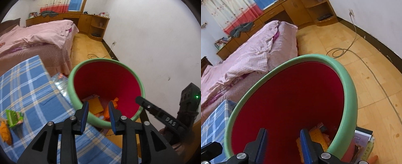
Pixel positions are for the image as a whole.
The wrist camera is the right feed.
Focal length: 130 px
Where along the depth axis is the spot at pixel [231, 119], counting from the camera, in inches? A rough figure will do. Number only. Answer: 9
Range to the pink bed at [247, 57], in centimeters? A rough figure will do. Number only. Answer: 77
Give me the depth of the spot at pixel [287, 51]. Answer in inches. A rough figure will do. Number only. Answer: 47
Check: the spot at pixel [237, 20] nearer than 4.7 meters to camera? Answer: yes
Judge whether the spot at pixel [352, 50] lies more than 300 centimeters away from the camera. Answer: no
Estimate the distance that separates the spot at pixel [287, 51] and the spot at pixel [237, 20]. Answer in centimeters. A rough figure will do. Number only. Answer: 269
